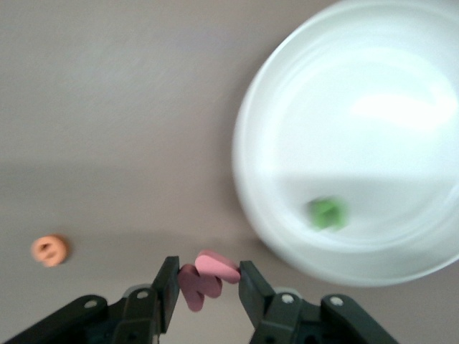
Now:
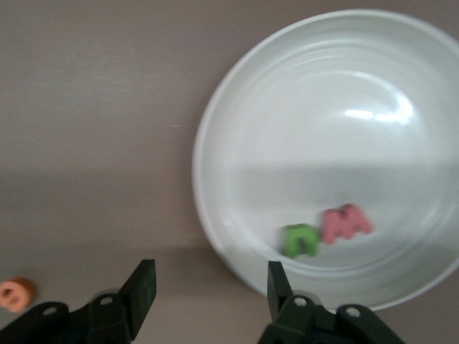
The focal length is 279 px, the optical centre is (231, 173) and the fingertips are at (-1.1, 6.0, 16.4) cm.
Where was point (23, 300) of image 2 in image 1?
[59, 256]
